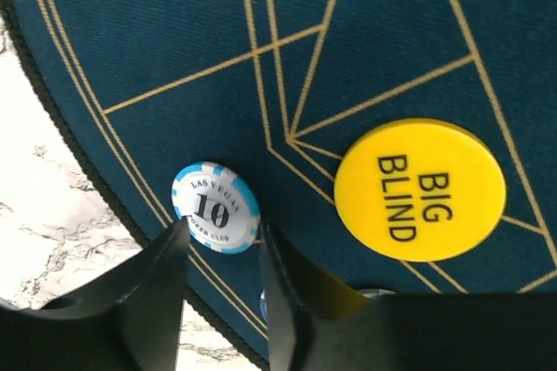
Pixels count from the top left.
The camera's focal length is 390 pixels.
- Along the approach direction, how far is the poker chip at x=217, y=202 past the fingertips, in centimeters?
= 0.9
